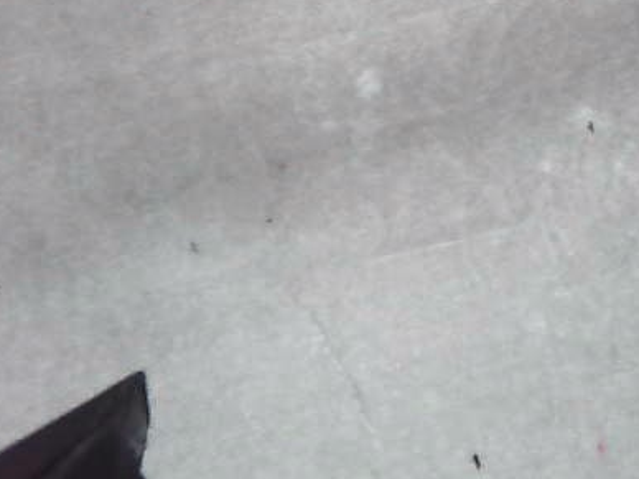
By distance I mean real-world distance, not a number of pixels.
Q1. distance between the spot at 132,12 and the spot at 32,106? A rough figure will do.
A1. 2 in

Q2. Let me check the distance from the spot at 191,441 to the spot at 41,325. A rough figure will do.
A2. 3 in

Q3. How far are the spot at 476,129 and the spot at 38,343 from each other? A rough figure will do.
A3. 7 in

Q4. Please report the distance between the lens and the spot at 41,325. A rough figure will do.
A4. 11 in

